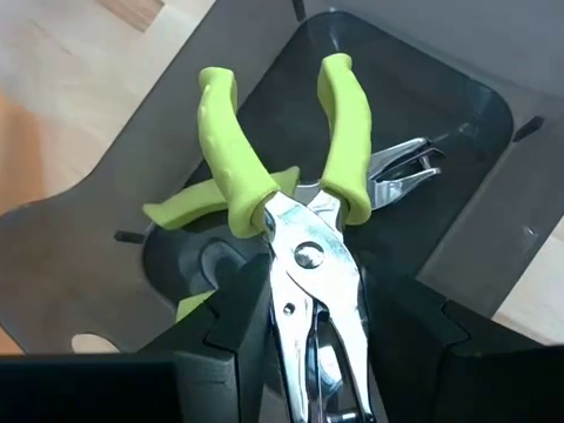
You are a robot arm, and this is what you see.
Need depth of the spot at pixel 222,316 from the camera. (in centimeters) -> 6.9 centimeters
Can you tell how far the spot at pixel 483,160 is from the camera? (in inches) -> 7.0 inches
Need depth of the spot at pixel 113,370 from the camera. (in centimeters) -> 3.3 centimeters
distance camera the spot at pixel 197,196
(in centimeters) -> 17.6 centimeters
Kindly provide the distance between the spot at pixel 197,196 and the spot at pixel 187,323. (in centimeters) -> 11.5 centimeters
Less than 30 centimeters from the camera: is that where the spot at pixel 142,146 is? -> yes
